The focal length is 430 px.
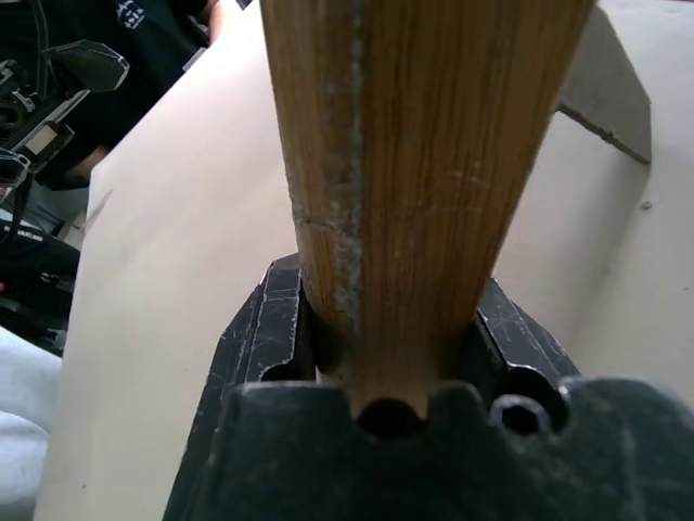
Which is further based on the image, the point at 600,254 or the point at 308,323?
the point at 600,254

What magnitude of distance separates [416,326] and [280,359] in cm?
2.2

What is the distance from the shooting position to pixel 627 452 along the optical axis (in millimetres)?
50

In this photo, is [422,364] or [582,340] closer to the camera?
[422,364]

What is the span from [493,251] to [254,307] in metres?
0.04

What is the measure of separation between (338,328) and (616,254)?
0.297ft

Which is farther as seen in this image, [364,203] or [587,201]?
[587,201]

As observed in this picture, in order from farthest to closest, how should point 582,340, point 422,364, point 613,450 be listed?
1. point 582,340
2. point 422,364
3. point 613,450

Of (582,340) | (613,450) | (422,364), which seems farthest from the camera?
(582,340)

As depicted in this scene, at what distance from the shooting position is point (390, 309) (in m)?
0.06

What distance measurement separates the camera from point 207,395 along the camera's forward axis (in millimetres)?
62

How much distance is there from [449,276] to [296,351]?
0.03m

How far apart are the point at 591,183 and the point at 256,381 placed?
0.12 m

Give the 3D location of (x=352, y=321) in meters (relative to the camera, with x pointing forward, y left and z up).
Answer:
(0.066, -0.002, -0.009)

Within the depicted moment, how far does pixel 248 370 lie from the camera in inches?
2.44

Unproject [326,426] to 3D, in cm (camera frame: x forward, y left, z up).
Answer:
(5.5, 0.2, -2.1)

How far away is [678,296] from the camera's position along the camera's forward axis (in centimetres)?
10.1

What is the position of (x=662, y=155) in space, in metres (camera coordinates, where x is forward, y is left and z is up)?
(0.121, -0.092, 0.030)

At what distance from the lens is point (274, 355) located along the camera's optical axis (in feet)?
0.21

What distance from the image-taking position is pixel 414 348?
0.232 ft

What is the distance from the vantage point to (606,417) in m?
0.05

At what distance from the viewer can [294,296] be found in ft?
0.25
